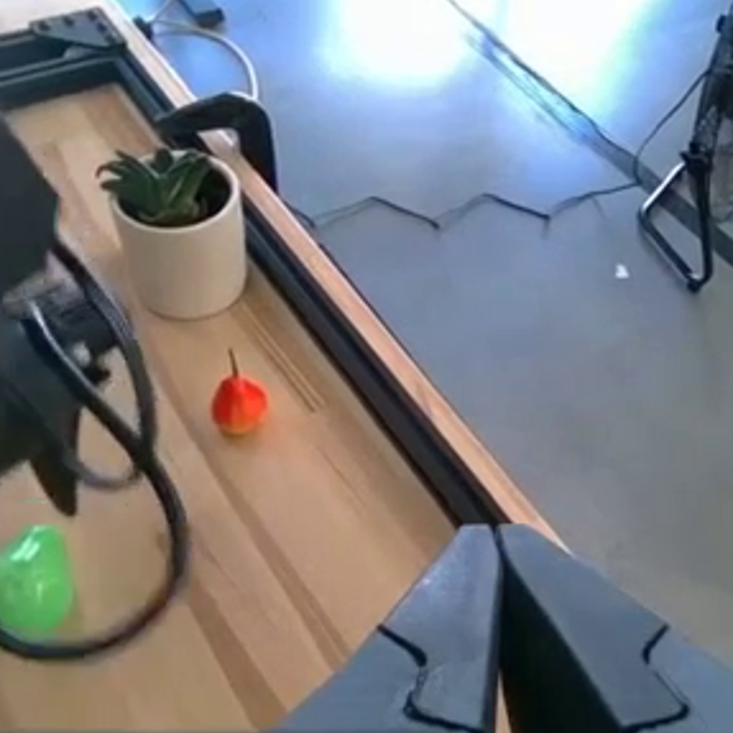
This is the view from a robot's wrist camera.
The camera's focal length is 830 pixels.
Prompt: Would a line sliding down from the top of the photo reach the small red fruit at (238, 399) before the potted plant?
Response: no

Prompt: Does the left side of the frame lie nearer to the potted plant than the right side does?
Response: yes

